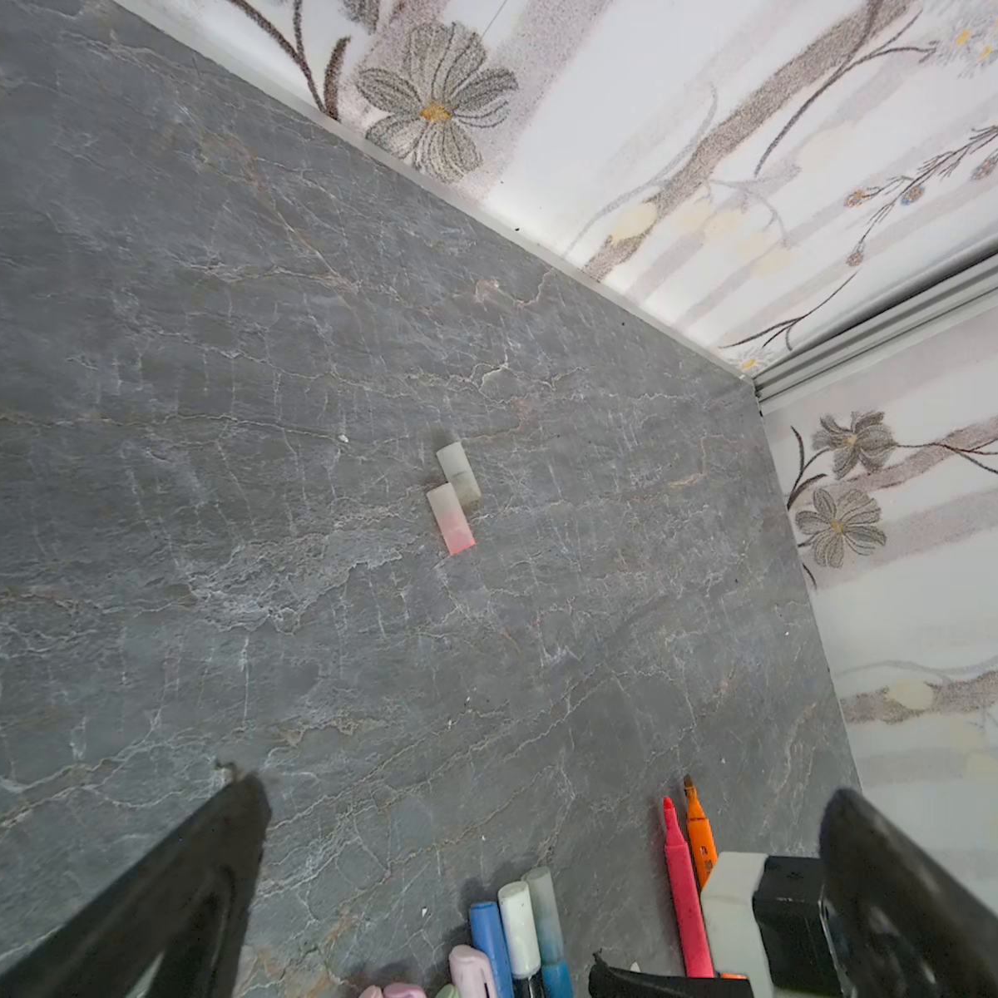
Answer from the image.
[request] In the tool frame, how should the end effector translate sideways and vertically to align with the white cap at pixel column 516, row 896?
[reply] 1.0 cm to the left, 19.1 cm down.
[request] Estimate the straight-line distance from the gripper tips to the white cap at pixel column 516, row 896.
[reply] 21.3 cm.
